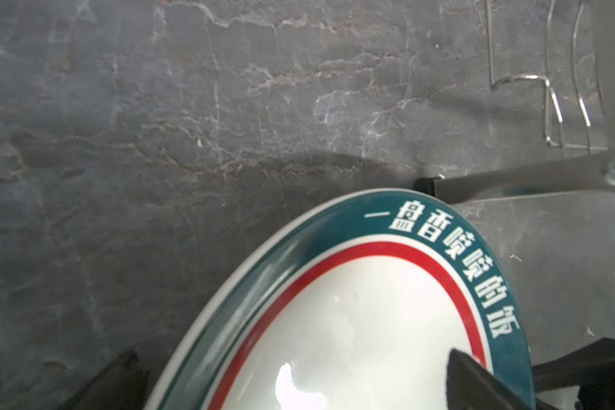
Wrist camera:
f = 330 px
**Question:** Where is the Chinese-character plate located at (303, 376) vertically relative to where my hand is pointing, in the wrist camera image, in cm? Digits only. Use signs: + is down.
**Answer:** 2.2

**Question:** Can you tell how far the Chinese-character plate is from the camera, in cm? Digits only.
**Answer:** 11.6

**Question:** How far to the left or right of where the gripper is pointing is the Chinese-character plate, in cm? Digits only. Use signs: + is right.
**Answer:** 0.4

